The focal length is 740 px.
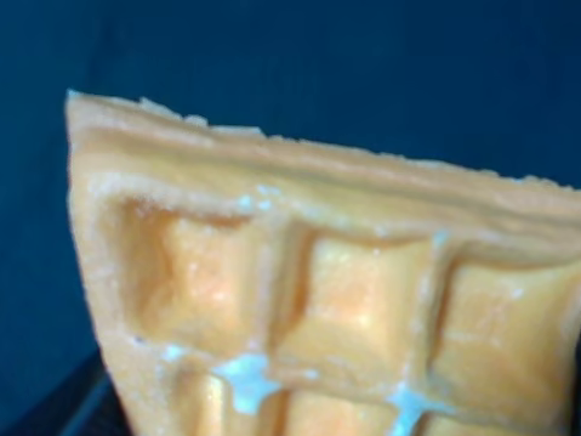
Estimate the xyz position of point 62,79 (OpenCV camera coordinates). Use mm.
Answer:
(-85, -52, 281)

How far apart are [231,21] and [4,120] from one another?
0.092 metres

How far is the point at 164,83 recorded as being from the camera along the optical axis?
28.3cm

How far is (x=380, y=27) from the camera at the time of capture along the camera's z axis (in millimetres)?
282

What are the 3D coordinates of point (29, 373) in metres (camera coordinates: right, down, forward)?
(-0.100, 0.059, 0.294)

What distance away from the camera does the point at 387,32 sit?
0.282 metres

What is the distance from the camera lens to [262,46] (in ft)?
0.924

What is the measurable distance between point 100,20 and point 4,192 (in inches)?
2.93

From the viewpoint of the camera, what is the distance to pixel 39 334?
292mm

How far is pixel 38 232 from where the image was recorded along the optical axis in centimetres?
29.0

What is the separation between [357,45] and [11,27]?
0.128 m

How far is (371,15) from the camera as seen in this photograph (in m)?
0.281

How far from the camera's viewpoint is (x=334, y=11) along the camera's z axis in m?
0.280

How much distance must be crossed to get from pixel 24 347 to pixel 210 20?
14.3 centimetres
